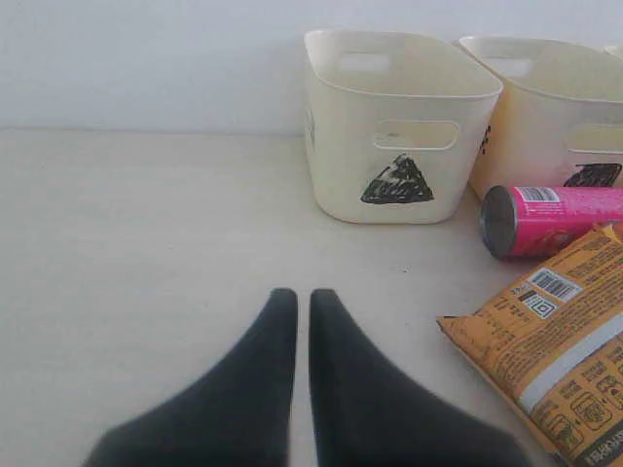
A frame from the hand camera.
Query: what's the real distance the pink chip tube at pixel (550, 219) to the spot at (437, 89)
Result: 23 centimetres
Query: Not the pixel distance, the real one: how far is the spot at (574, 235) from the orange-brown packet at pixel (555, 341)?
Result: 19 centimetres
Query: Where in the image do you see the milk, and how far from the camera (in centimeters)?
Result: No milk visible
